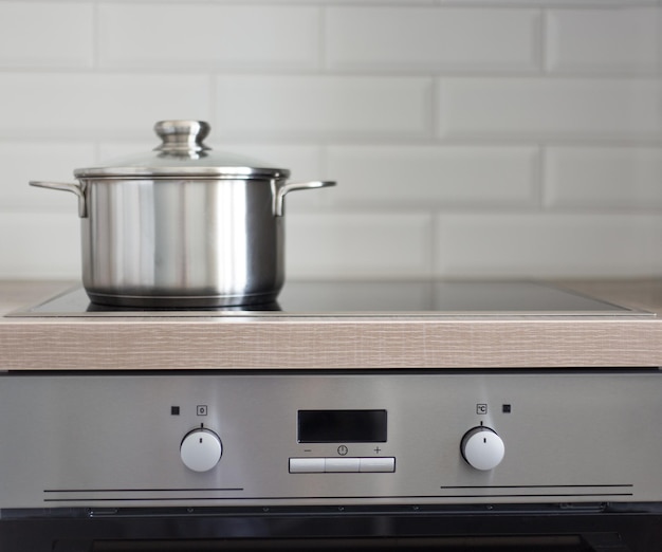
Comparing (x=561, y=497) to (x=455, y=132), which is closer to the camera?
(x=561, y=497)

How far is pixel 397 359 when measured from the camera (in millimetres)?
796

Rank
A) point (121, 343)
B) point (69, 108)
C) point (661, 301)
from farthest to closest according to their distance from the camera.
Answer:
point (69, 108), point (661, 301), point (121, 343)

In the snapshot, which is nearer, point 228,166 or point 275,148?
point 228,166

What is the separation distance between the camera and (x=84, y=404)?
797 mm

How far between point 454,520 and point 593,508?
0.47 ft

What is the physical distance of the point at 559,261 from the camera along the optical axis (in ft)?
4.52

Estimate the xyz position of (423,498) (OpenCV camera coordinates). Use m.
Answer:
(0.09, 0.22, 0.82)

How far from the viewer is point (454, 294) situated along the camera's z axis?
3.57 feet

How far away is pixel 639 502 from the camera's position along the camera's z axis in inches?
32.9

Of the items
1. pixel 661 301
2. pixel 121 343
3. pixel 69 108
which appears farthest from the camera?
pixel 69 108

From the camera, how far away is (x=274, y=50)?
133cm

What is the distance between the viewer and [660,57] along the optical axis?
4.50 feet

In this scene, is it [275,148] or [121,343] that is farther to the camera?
[275,148]

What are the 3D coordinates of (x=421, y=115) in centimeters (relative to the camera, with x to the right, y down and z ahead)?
(15, -26, 135)

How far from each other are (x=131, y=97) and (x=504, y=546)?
34.9 inches

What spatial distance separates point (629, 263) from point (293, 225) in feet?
1.83

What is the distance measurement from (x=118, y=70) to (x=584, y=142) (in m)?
0.76

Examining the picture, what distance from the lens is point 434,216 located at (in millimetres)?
1362

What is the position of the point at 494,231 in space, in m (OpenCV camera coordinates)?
(0.27, -0.07, 1.37)

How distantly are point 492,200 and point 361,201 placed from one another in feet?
0.71

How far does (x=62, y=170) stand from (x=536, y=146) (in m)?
0.76

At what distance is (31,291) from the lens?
116cm
